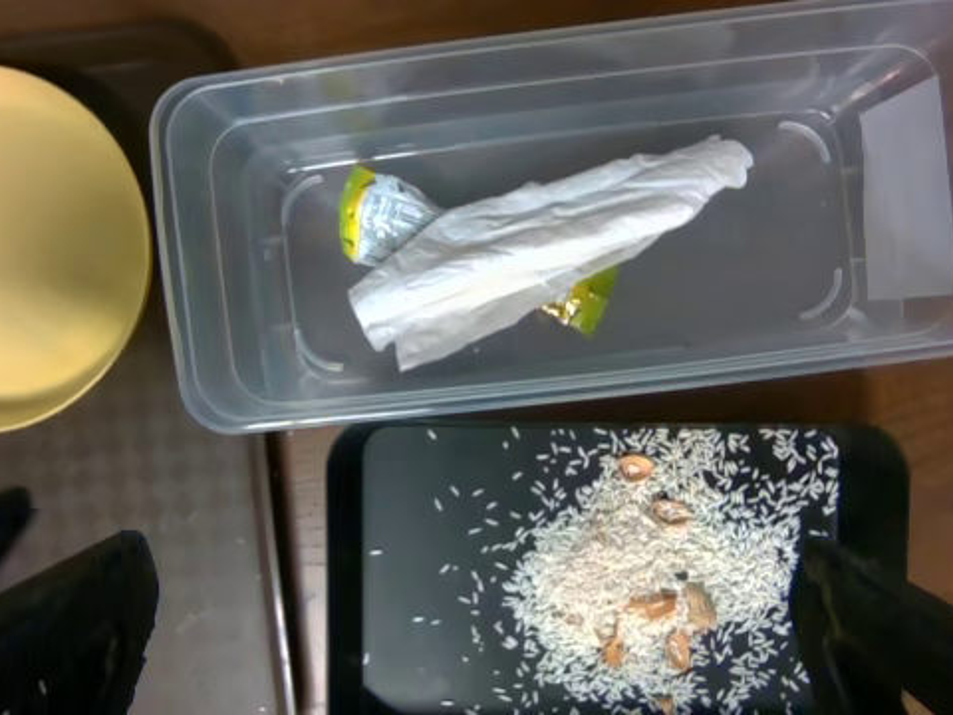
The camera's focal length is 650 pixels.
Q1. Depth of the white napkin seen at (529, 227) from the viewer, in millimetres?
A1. It's about 296 mm away.

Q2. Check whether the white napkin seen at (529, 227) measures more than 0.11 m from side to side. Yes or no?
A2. no

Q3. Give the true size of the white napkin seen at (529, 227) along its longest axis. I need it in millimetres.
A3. Around 198 mm long.

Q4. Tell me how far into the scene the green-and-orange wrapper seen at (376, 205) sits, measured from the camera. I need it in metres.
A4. 0.309 m from the camera.

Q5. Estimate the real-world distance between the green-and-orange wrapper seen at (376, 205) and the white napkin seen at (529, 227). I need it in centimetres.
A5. Straight line: 7.4 cm.

